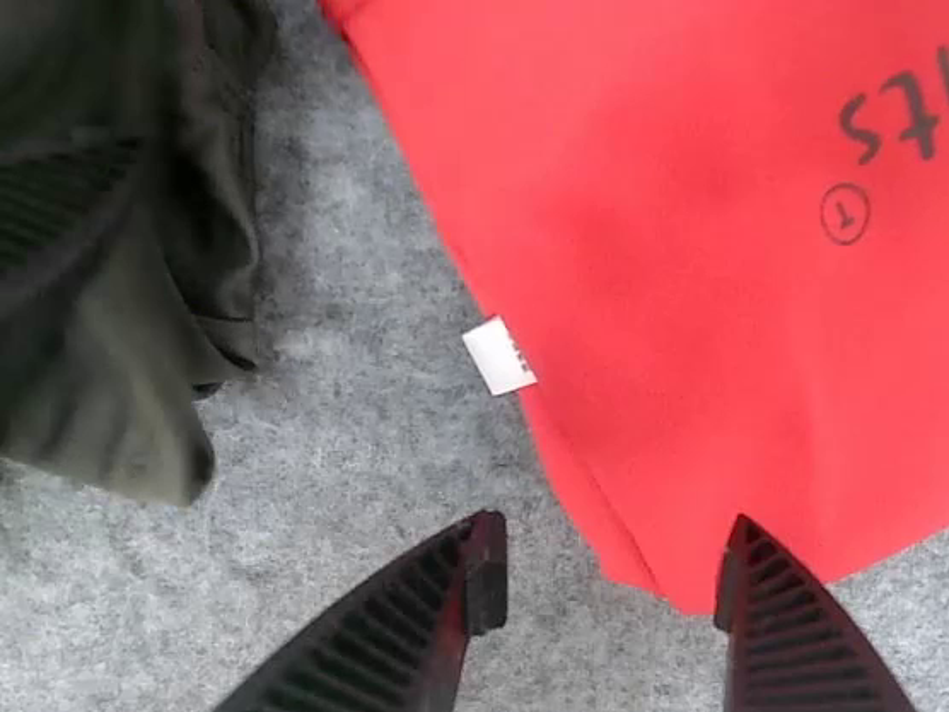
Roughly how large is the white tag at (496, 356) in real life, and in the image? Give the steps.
Physical size ~ 1.5 cm
Endpoints: (478, 324), (517, 392)
Size in the image = sqrt((517 - 478)**2 + (392 - 324)**2) = 78 px
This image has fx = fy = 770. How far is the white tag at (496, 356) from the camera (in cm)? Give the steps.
Distance from the camera = focal length * physical size / size in the image = 770 * 1.5 / 78 = 14.8 cm
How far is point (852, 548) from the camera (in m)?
0.160
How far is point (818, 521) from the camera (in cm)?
15.6
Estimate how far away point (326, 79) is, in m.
0.168
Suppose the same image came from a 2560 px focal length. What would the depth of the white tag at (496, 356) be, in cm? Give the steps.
Distance from the camera = focal length * physical size / size in the image = 2560 * 1.5 / 78 = 49.2 cm
